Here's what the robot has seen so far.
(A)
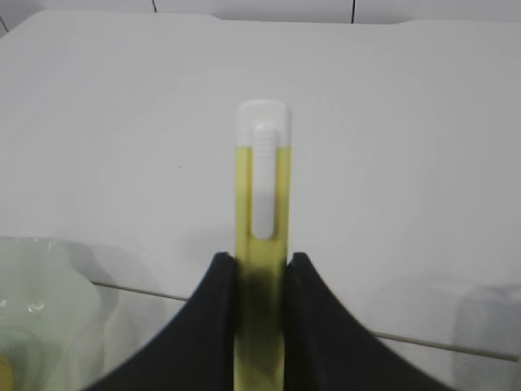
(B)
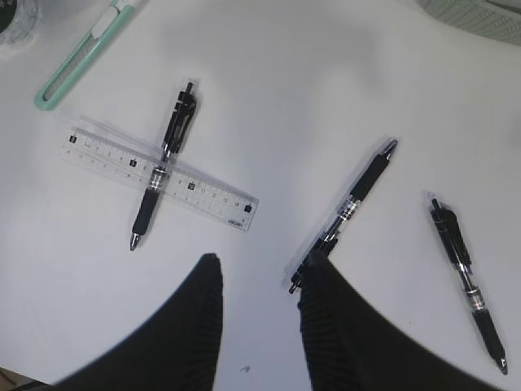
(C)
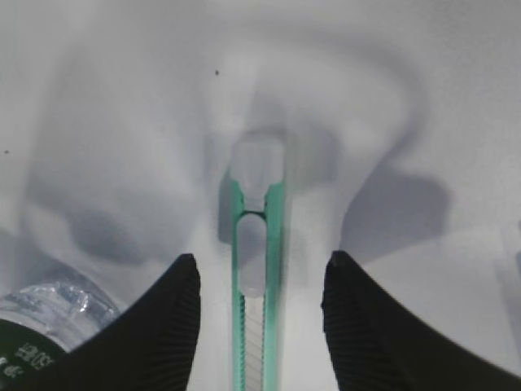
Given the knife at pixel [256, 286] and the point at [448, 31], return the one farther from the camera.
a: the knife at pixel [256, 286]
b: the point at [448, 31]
a
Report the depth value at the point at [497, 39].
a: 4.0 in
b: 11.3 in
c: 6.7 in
a
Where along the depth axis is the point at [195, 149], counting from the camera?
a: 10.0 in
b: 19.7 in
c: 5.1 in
c
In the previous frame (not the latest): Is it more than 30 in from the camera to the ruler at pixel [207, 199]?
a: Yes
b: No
b
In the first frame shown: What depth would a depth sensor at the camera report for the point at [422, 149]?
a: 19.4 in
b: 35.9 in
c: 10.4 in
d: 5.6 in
a
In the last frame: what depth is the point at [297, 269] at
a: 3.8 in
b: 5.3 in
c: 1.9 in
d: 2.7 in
b
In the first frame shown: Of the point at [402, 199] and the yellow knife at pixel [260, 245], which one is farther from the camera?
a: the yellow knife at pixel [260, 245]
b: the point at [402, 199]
b
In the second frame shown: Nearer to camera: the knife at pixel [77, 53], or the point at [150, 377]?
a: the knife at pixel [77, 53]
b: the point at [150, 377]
b
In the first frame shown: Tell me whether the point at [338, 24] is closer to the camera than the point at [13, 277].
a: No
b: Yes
a
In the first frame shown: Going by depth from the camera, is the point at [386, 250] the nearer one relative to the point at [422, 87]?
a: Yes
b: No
a
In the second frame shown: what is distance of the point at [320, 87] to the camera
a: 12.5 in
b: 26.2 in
a
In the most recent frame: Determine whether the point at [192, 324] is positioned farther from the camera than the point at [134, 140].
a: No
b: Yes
a
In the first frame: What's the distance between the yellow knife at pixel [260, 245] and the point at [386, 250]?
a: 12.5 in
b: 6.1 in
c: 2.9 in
a
